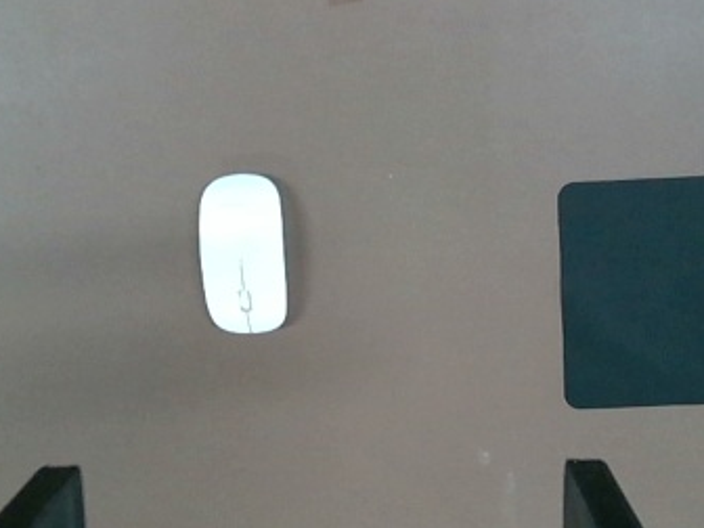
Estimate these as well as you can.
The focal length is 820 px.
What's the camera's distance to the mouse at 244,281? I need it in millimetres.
Roughly 566 mm.
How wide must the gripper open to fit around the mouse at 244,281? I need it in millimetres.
About 59 mm.
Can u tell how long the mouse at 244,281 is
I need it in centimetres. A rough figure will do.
Around 11 cm long.
